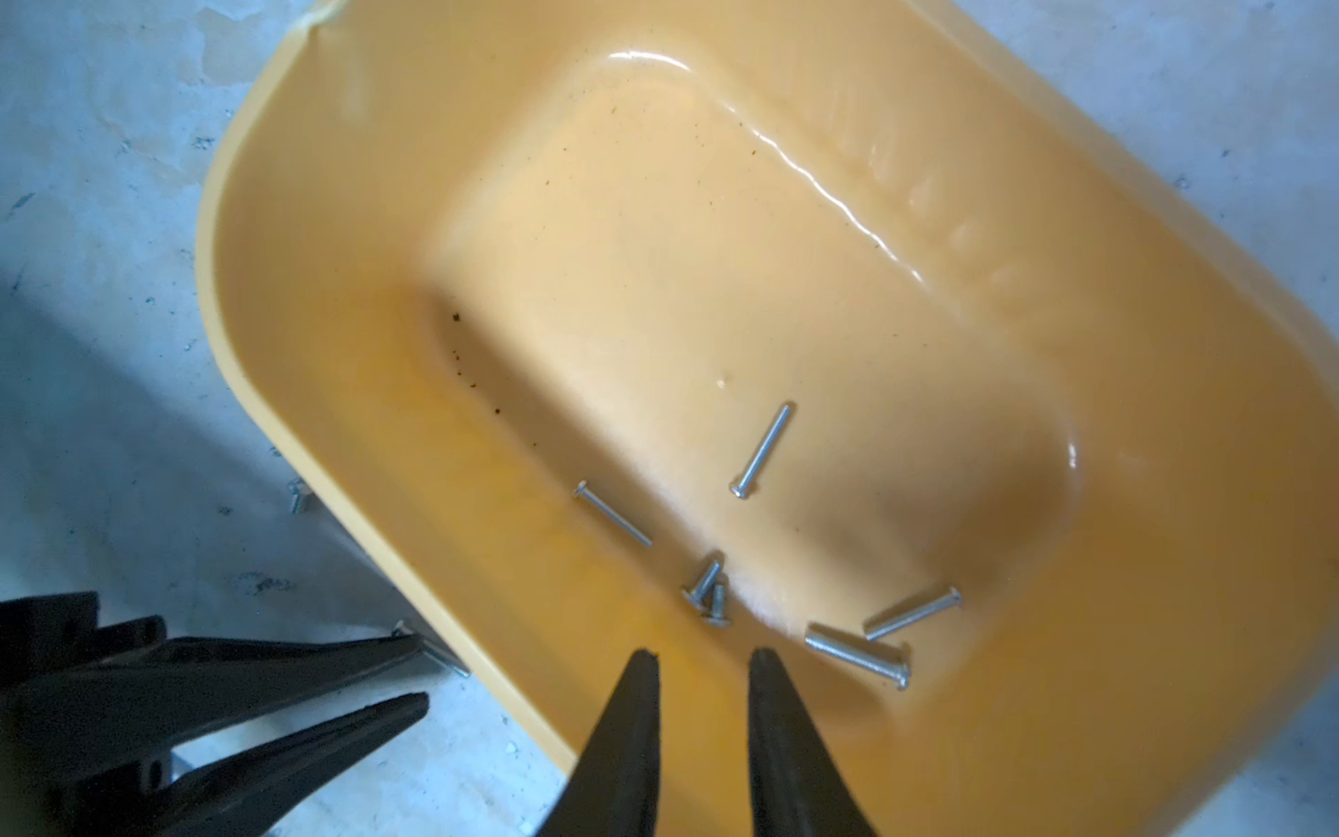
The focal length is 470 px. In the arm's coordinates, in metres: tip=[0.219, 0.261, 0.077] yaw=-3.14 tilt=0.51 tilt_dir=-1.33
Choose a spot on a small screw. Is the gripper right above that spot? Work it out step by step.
Small screw: at (713, 617)
Where the gripper would land: (703, 580)
Gap right in the picture ~ 0.004 m
Gap up in the picture ~ -0.011 m
Picture right, in the arm's axes = (cos(yaw), sin(yaw)) = (cos(-3.14), sin(-3.14)) = (-1.000, -0.002)
Picture up, in the arm's axes = (-sin(yaw), cos(yaw)) = (0.002, -1.000)
Move = gap right * picture right + gap up * picture up = 0.004 * (-1.000, -0.002) + (-0.011) * (0.002, -1.000) = (-0.004, 0.011) m
Goal = tip + move = (0.219, 0.261) + (-0.004, 0.011) = (0.215, 0.272) m
Distance to move = sqrt((-0.004)**2 + 0.011**2) = 0.012 m
Lined up (within 0.02 m)? 0.012 < 0.02, so yes
